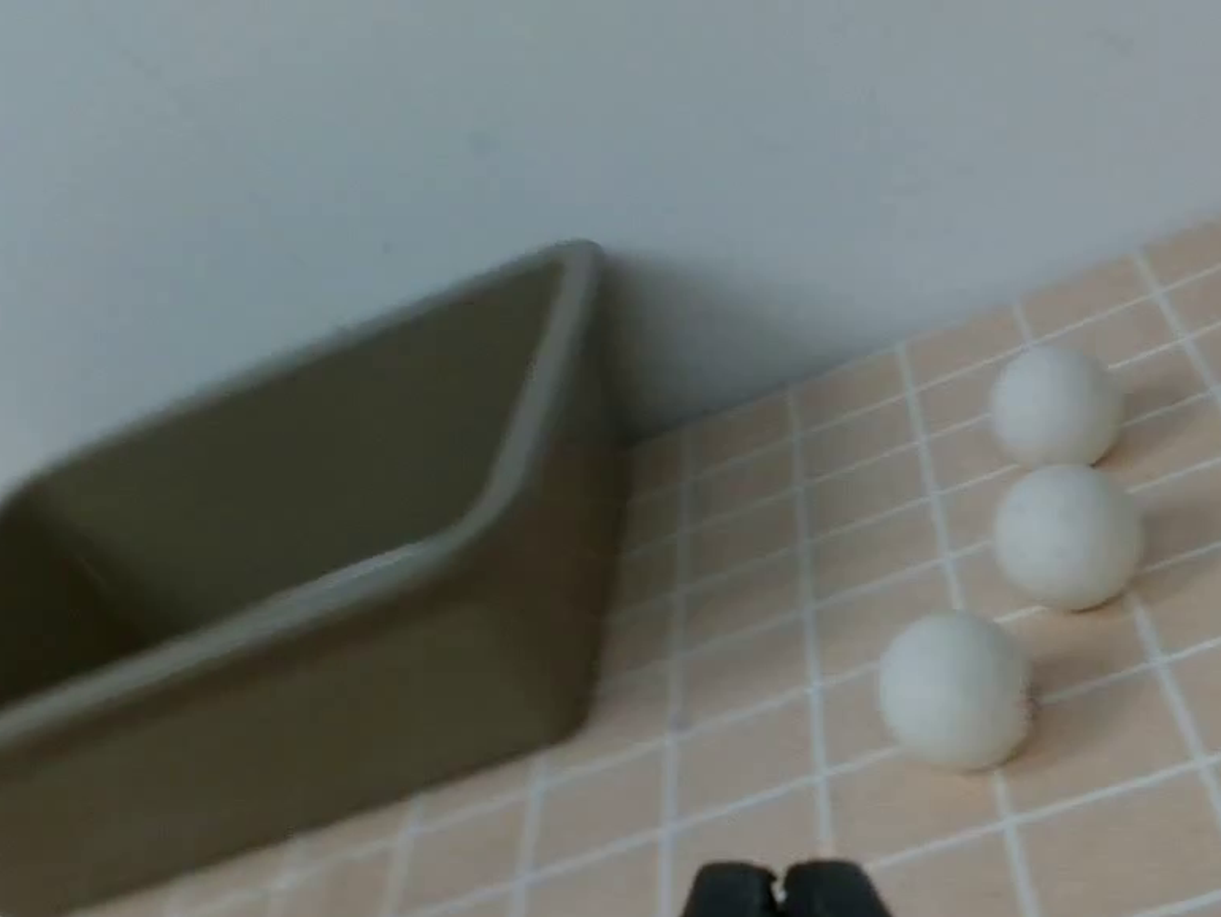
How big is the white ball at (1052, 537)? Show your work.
Real size ~ 3.9 cm
Edges: (993, 537), (1142, 537)
Apparent size = 1142 - 993 = 149 px
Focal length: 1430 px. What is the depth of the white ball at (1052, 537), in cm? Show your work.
Distance = focal length * real size / apparent size = 1430 * 3.9 / 149 = 37.4 cm
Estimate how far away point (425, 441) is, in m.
0.606
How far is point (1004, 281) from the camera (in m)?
0.576
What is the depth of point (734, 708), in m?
0.438
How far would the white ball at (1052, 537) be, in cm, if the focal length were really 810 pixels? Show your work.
Distance = focal length * real size / apparent size = 810 * 3.9 / 149 = 21.2 cm
